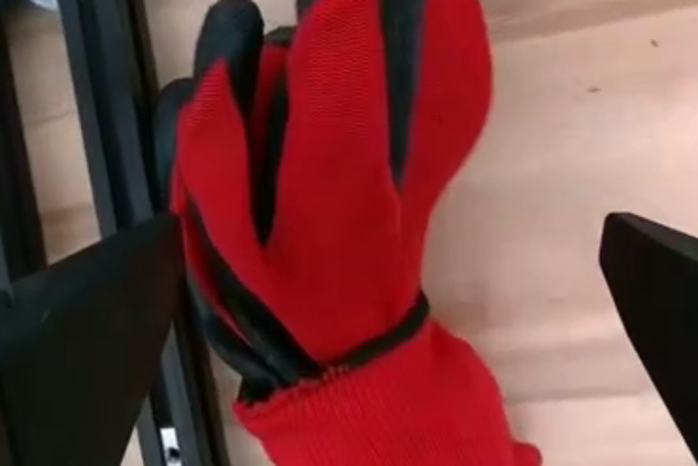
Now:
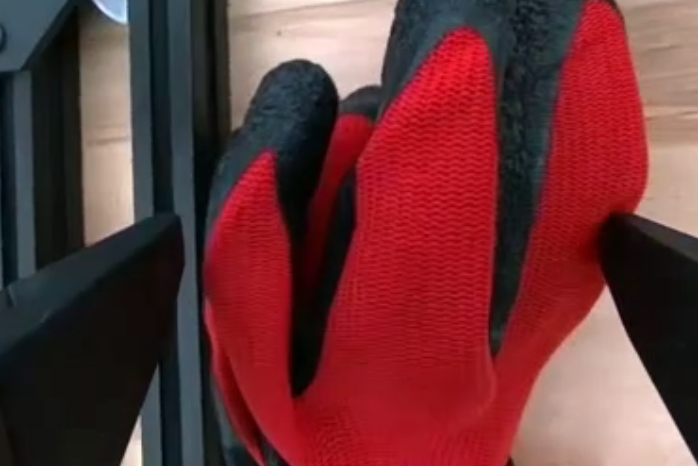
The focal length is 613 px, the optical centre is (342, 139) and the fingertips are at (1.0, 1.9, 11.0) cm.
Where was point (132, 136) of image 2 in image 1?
[77, 106]
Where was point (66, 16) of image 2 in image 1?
out of view
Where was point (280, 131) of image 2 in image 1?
[226, 46]
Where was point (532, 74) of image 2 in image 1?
out of view
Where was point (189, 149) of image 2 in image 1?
[130, 110]
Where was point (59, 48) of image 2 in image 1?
out of view
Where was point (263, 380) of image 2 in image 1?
[234, 235]
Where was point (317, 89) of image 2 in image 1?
[249, 16]
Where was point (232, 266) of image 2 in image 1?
[202, 155]
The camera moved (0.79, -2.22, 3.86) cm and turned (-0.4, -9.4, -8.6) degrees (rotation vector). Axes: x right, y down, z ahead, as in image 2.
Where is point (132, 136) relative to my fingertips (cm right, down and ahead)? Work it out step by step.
Same point in image 1: (77, 106)
Lens distortion: small
Corrected for the turn = (77, 106) rotated by (0.4, 9.4, 8.6) degrees = (197, 74)
Shift in x = 197 − 132 = 65 px
Pixels from centre = 197 − 342 = -145 px
Depth = (focal length × move right − pixels from centre × move ahead) ÷ shift = (613 × 0.79 − (-145) × 3.86) ÷ 65 = (484.27 − (-559.7)) ÷ 65 = 1043.97 ÷ 65 = 16.1 cm
Right of the camera = (x − centre x) × depth ÷ focal length = (132 − 342) × 16.1 ÷ 613 = -5.5 cm
Down from the camera = (y − centre y) × depth ÷ focal length = (136 − 139) × 16.1 ÷ 613 = -0.1 cm
From the fingertips = (right, down, depth) − fingertips = (-5.5, -0.1, 16.1) − (1.0, 1.9, 11.0) = (-6.5, -2.0, 5.1) cm
Between the fingers? no
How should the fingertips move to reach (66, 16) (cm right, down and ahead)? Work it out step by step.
Same point in image 1: out of view, so can't triangulate
Estimated depth ≈ 17.3 cm
Right of the camera = (x − centre x) × depth ÷ focal length = (66 − 342) × 17.3 ÷ 613 = -7.8 cm
Down from the camera = (y − centre y) × depth ÷ focal length = (16 − 139) × 17.3 ÷ 613 = -3.5 cm
From the fingertips = (right, down, depth) − fingertips = (-7.8, -3.5, 17.3) − (1.0, 1.9, 11.0) = (-8.8, -5.4, 6.3) cm
Between the fingers? no
